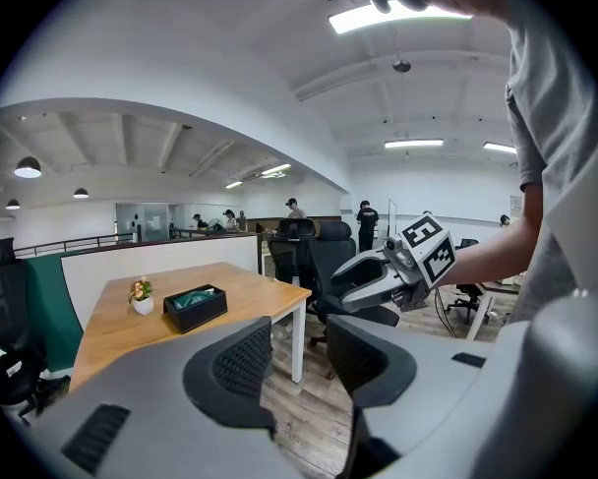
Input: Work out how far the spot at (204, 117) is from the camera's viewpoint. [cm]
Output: 107.9 cm
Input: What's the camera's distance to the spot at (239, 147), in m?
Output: 3.913 m
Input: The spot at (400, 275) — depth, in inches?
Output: 7.3 in
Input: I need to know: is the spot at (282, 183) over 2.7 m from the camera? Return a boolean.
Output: true
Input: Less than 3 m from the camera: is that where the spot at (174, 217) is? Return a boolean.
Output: false
